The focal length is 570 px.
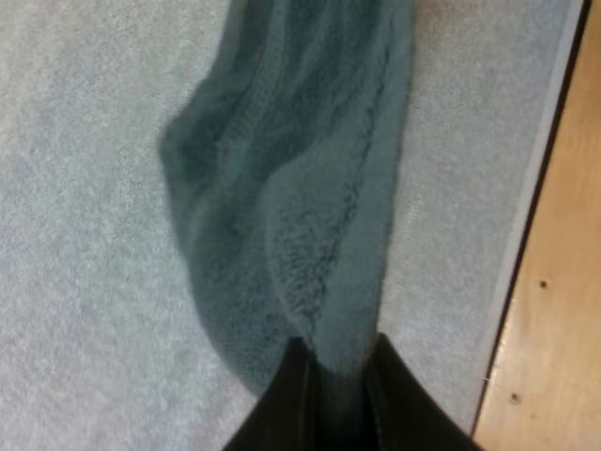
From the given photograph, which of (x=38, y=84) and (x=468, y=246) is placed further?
(x=38, y=84)

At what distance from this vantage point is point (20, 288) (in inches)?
14.95

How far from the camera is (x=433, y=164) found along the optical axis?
1.199ft

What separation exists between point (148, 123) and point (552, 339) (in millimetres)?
292

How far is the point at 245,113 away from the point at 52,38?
18.1cm

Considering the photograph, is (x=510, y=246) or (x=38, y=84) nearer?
(x=510, y=246)

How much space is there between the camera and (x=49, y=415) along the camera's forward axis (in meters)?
0.360

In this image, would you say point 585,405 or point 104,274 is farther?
point 104,274

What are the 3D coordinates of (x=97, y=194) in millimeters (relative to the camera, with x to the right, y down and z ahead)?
(-145, -27, 387)

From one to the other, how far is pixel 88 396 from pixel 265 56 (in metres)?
0.236

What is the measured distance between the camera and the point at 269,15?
14.01 inches

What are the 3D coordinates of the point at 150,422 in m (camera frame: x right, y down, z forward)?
(-0.099, 0.114, 0.351)

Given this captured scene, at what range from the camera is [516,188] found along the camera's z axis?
0.355 metres

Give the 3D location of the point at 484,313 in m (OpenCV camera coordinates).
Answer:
(0.102, 0.046, 0.342)

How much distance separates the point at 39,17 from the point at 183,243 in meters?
0.216

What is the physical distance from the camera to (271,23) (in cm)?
34.9

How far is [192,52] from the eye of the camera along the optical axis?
0.402 meters

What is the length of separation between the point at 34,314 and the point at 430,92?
0.971 ft

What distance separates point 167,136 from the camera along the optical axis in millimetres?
379

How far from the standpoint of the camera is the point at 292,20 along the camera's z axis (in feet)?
1.118

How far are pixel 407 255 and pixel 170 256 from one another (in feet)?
0.498
